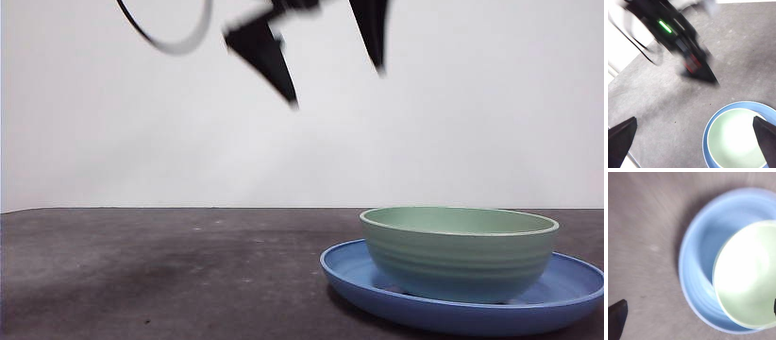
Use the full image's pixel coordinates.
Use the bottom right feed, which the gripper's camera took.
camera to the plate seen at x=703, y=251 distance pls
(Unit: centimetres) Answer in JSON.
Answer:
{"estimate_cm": 27.7}
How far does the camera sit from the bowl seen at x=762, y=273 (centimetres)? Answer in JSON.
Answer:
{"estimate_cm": 29.9}
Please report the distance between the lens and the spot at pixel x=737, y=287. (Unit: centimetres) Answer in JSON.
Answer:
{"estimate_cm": 28.8}
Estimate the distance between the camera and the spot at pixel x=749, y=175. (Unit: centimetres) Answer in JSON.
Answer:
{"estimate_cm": 27.9}
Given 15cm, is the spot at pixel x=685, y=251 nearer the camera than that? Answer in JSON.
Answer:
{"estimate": false}
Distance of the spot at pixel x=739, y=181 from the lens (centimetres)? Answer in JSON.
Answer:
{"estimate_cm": 27.8}
